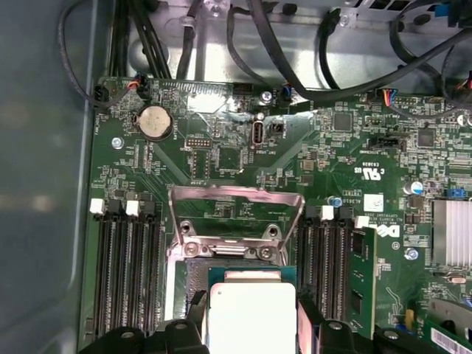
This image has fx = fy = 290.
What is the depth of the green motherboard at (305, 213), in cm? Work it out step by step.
True size: about 22.2 cm
Edges: (90, 213), (436, 213)
Size in pixels = 436 - 90 = 346 px
Depth = focal length * true size / size in pixels = 290 * 22.2 / 346 = 18.6 cm
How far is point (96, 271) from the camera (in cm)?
18.1
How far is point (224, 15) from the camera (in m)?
0.210
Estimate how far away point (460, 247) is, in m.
0.183
